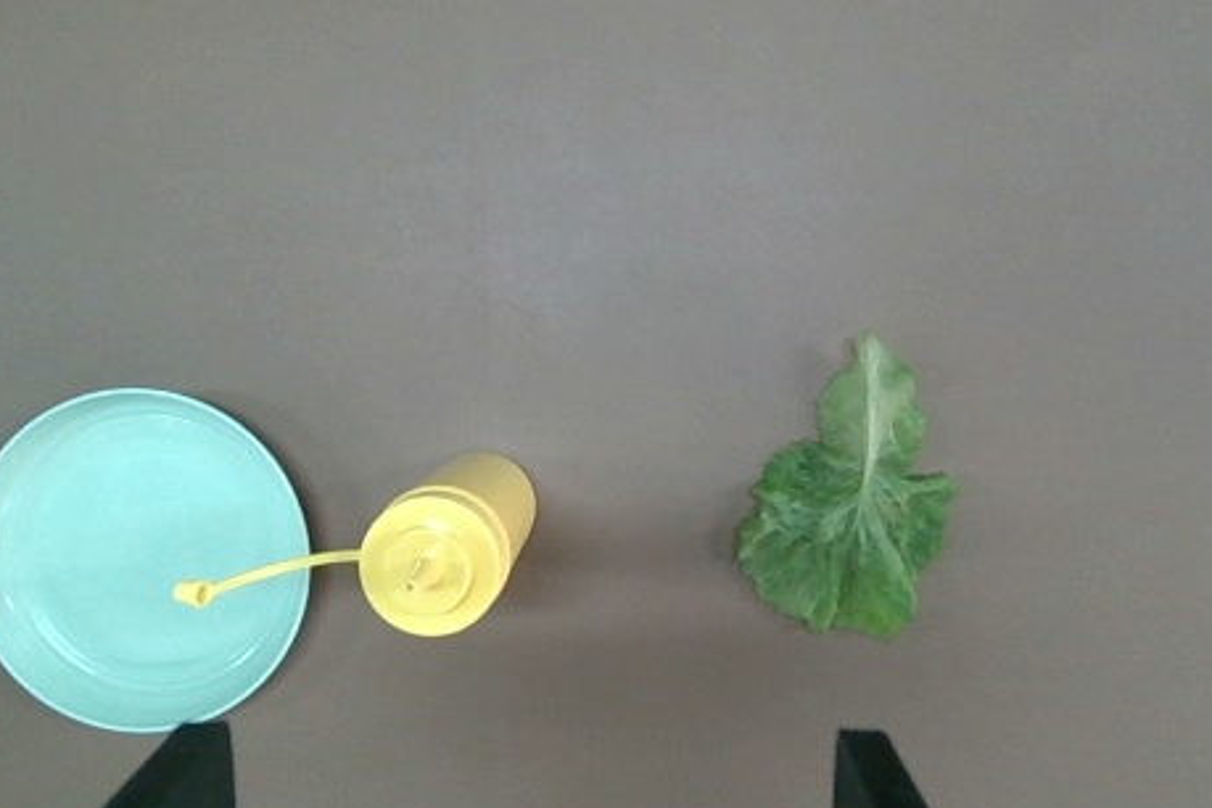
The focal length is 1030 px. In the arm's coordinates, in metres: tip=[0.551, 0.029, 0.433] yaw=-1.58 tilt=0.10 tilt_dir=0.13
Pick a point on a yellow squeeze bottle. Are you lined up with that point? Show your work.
Yellow squeeze bottle: at (442, 547)
Spot straight below the gripper: (597, 474)
Gap right in the image: about -0.063 m
Gap up in the image: about -0.013 m
Image right, in the arm's axes = (cos(yaw), sin(yaw)) = (cos(-1.58), sin(-1.58)) = (-0.009, -1.000)
Image up, in the arm's axes = (-sin(yaw), cos(yaw)) = (1.000, -0.009)
Move = gap right * image right + gap up * image up = -0.063 * (-0.009, -1.000) + (-0.013) * (1.000, -0.009) = (-0.012, 0.063) m
New position = tip + move = (0.551, 0.029) + (-0.012, 0.063) = (0.539, 0.092) m
Distance to move = sqrt((-0.012)^2 + 0.063^2) = 0.064 m
Lined up (within 0.02 m)? 0.064 >= 0.02, so no
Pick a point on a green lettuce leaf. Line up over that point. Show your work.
Green lettuce leaf: at (848, 513)
Spot straight below the gripper: (597, 474)
Gap right in the image: about 0.142 m
Gap up in the image: about -0.022 m
Image right, in the arm's axes = (cos(yaw), sin(yaw)) = (cos(-1.58), sin(-1.58)) = (-0.009, -1.000)
Image up, in the arm's axes = (-sin(yaw), cos(yaw)) = (1.000, -0.009)
Move = gap right * image right + gap up * image up = 0.142 * (-0.009, -1.000) + (-0.022) * (1.000, -0.009) = (-0.023, -0.142) m
New position = tip + move = (0.551, 0.029) + (-0.023, -0.142) = (0.528, -0.113) m
Distance to move = sqrt((-0.023)^2 + (-0.142)^2) = 0.144 m
Lined up already (within 0.02 m)? 0.144 >= 0.02, so no
